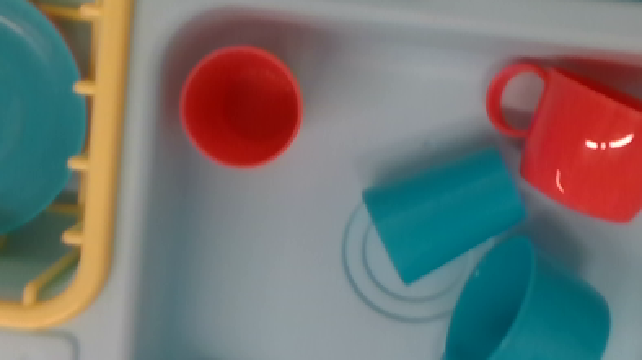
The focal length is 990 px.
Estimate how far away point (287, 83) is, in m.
0.361
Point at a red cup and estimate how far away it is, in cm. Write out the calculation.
Location: (603, 149)
Endpoints: (550, 197), (606, 86)
Size in the image = √((606 − 550)² + (197 − 86)²) = 124 px
Physical size ≈ 4.3 cm
Distance = focal length × physical size ÷ size in the image = 990 × 4.3 ÷ 124 = 34.3 cm
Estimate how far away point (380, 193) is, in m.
0.366
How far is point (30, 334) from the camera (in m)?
0.336
